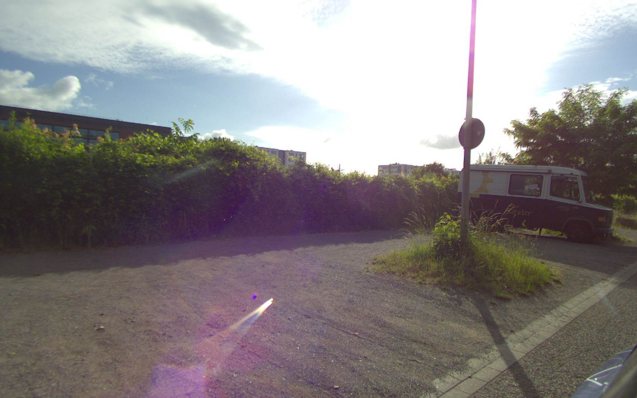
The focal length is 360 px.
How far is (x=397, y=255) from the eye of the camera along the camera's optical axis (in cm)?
706

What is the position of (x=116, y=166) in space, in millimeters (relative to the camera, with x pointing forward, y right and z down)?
(7728, -4419, -679)

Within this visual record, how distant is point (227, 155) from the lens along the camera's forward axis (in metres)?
10.2

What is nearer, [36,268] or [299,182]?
[36,268]

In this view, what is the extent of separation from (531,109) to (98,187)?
1819 centimetres

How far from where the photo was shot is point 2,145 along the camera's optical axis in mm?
6512

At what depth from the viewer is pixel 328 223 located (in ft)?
38.6

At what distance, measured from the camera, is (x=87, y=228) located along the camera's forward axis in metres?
7.31

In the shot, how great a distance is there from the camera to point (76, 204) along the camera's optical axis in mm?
7076

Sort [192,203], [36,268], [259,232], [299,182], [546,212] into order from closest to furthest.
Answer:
[36,268], [192,203], [259,232], [299,182], [546,212]

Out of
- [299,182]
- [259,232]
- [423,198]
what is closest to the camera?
[259,232]

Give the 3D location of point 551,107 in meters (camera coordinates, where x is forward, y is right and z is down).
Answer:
(17.81, 11.32, -4.28)

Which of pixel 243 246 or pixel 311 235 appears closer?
pixel 243 246

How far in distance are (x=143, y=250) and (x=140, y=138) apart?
15.5 ft

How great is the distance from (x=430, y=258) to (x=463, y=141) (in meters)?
2.41

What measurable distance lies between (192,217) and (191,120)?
3.04 m

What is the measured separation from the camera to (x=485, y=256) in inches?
255

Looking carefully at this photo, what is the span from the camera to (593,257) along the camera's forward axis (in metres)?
9.46

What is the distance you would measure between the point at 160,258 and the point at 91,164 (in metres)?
2.71

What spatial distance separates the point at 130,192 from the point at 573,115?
16.2 m

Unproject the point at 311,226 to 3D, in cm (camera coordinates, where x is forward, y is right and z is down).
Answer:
(1121, -22, 83)

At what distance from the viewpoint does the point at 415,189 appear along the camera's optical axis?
50.3 feet
